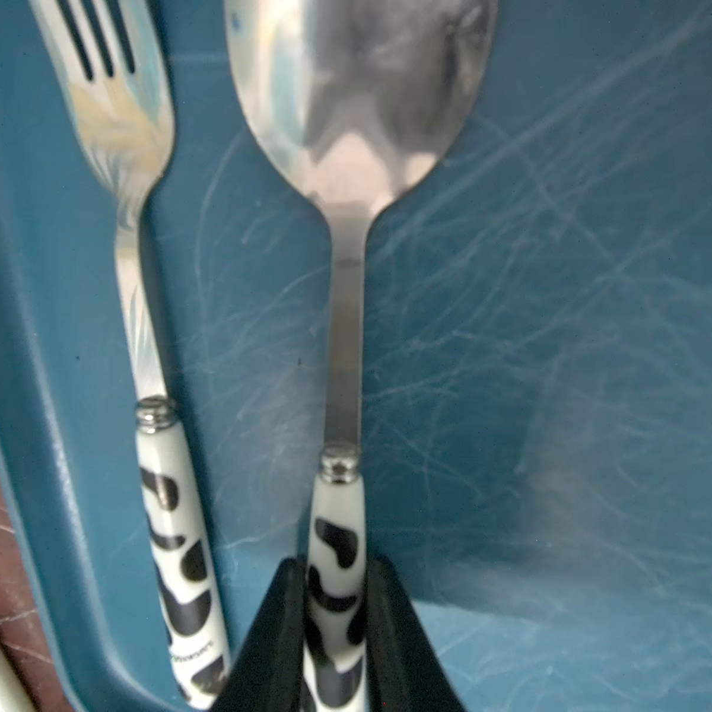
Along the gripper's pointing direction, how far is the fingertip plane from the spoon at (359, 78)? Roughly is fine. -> About 0.01 m, forward only.
